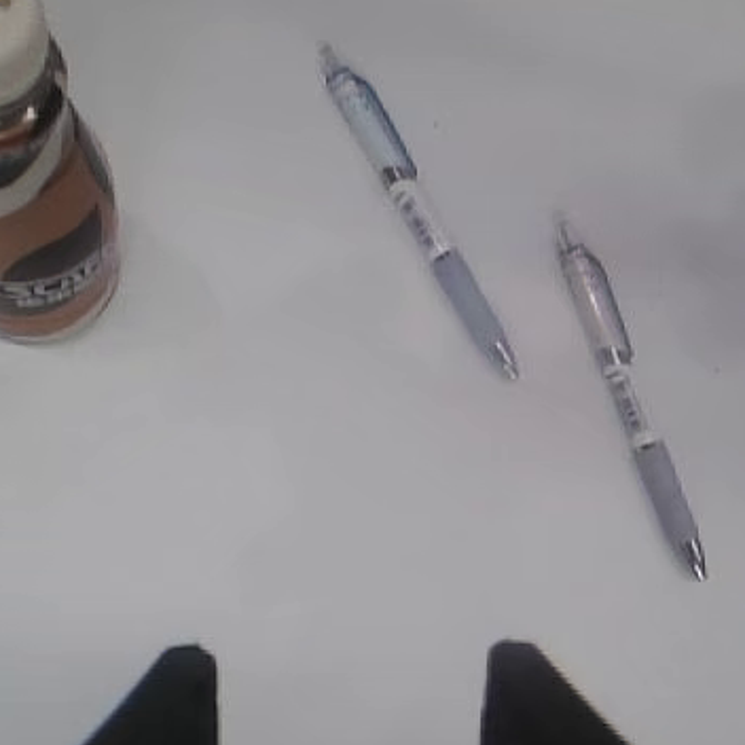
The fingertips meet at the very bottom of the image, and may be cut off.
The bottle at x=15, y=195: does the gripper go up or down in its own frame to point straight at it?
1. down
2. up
2
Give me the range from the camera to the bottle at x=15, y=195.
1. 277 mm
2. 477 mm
1
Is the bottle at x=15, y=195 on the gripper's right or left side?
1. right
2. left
2
